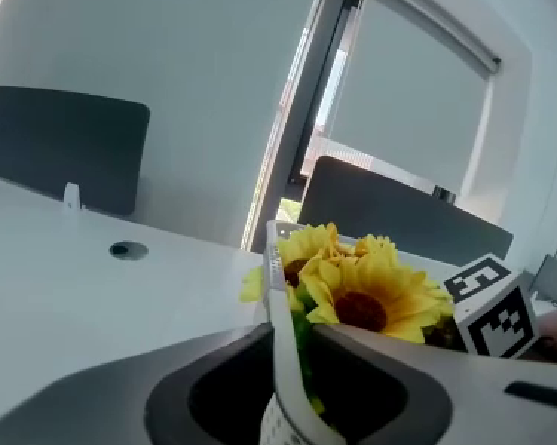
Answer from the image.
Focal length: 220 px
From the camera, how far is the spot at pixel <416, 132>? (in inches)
About 27 in
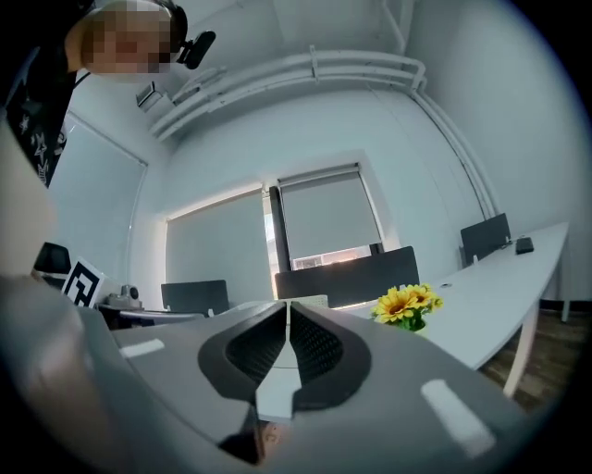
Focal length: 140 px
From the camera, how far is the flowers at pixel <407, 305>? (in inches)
About 9 in
